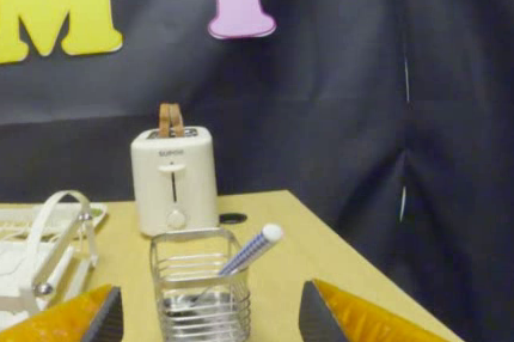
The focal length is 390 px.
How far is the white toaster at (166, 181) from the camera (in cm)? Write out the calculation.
Physical size ~ 11.7 cm
Edge pixels: (134, 184), (214, 177)
Size in pixels = sqrt((214 - 134)**2 + (184 - 177)**2) = 80 px
Depth = focal length * physical size / size in pixels = 390 * 11.7 / 80 = 57.0 cm
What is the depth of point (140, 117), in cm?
85.9
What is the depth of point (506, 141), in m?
0.580
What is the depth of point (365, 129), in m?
0.917
